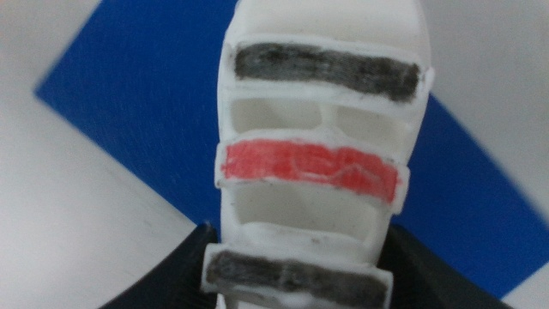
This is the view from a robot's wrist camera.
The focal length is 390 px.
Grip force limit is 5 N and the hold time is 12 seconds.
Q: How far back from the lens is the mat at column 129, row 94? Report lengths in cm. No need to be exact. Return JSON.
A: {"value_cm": 15}
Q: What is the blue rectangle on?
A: a pale surface
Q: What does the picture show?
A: A white object with dark and red bands is held by a black gripper above a blue rectangle on a pale surface.
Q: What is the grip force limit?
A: 5 N
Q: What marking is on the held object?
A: dark and red bands
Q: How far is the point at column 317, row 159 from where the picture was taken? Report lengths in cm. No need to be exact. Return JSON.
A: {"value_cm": 8}
